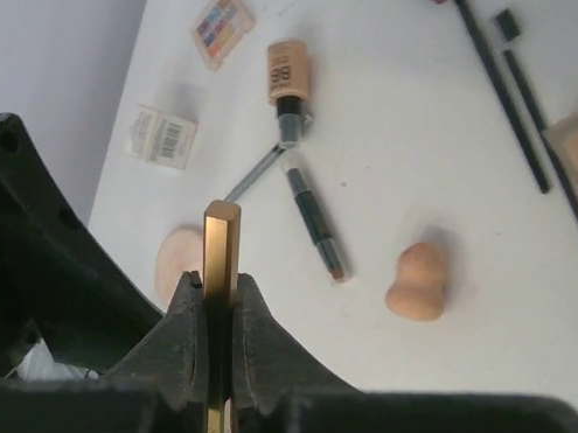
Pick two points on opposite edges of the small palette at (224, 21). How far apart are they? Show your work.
Actual size ≈ 7.4 cm
Opposite edges: (200, 50), (243, 0)
Apparent size = √((243 − 200)² + (50 − 0)²) = 66 px
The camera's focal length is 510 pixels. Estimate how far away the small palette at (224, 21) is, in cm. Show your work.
Depth = focal length × actual size ÷ apparent size = 510 × 7.4 ÷ 66 = 57.2 cm
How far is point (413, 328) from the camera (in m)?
0.363
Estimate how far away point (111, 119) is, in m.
0.769
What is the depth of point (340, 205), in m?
0.421
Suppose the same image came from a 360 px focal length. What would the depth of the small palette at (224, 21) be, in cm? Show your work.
Depth = focal length × actual size ÷ apparent size = 360 × 7.4 ÷ 66 = 40.4 cm
